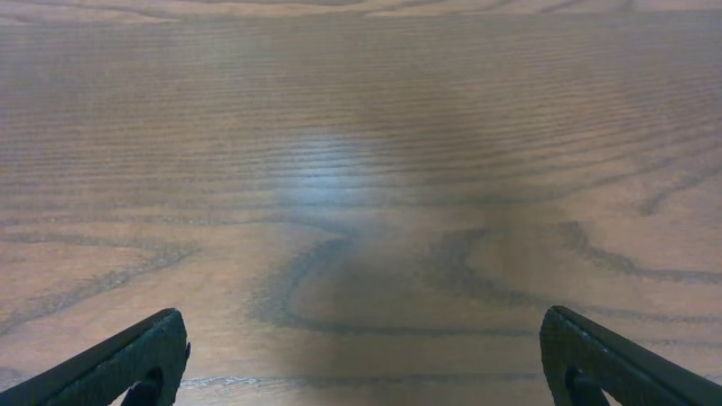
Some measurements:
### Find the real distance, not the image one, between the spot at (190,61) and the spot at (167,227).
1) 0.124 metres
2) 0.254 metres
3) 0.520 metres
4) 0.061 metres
1) 0.124 metres

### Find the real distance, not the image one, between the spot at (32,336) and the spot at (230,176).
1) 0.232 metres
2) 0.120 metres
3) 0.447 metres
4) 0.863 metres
2) 0.120 metres

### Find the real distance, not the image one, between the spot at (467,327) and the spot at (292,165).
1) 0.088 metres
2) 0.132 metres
2) 0.132 metres

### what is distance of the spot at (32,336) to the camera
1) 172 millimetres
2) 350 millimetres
1) 172 millimetres

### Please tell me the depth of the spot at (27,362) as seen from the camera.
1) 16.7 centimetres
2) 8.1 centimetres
1) 16.7 centimetres

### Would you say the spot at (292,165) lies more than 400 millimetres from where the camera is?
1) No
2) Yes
1) No

